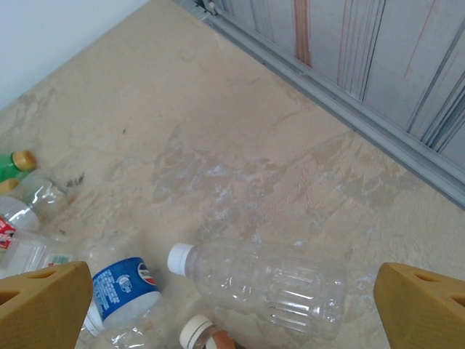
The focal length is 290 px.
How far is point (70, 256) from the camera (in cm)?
32.2
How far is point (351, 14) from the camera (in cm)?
31.6
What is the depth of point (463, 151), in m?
0.310
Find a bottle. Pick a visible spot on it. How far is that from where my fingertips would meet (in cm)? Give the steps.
Where the fingertips would meet: pixel (232, 276), depth ≈ 9.4 cm
Bottle: pixel (294, 292), depth ≈ 22.6 cm
Forward = object depth − fingertip depth = 22.6 − 9.4 = 13.2 cm
Right of the fingertips ≈ 5.0 cm
Down from the fingertips ≈ 6.1 cm
Straight-line distance = √(forward² + right² + down²) = √(13.2² + 5.0² + 6.1²) = 15.4 cm
